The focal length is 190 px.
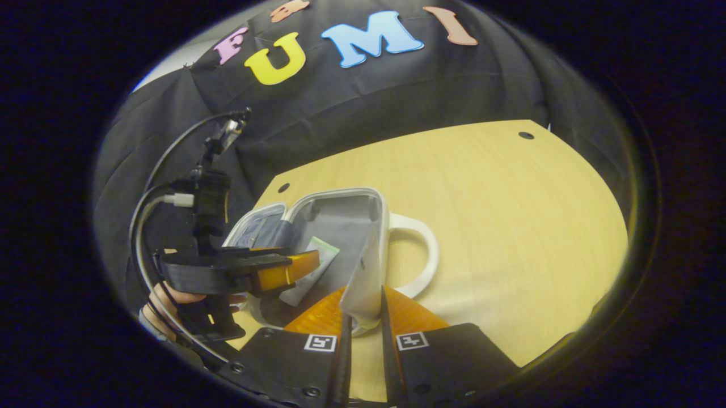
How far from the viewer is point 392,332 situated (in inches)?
2.90

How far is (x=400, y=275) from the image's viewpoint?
265mm

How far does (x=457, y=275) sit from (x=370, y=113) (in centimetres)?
70.9

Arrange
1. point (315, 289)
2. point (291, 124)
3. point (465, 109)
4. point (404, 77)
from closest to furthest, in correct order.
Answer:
point (315, 289) → point (404, 77) → point (465, 109) → point (291, 124)

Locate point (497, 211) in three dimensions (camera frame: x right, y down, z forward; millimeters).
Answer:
(245, 6, 267)

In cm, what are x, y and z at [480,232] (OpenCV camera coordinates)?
(19.6, 4.5, 25.8)

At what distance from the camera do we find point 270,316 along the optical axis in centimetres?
22.0

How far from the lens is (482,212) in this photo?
0.280 meters

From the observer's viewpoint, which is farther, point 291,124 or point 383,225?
point 291,124

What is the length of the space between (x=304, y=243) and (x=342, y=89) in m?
0.666

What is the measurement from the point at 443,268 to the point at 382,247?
0.350 ft

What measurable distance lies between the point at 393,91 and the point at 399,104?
67 mm

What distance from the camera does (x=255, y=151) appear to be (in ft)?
2.707

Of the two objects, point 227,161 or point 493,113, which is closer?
point 493,113

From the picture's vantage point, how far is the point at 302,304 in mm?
262

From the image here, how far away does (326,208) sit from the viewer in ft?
1.257

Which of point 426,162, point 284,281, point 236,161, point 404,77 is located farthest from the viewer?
point 236,161

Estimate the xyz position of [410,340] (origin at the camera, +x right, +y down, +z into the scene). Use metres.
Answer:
(0.022, 0.071, 0.061)

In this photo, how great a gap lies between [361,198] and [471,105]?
0.665 meters

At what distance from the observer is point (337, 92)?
0.587 meters

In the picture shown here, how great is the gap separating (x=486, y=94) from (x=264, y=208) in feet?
3.055

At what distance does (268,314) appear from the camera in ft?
0.728

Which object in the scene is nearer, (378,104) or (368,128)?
(378,104)
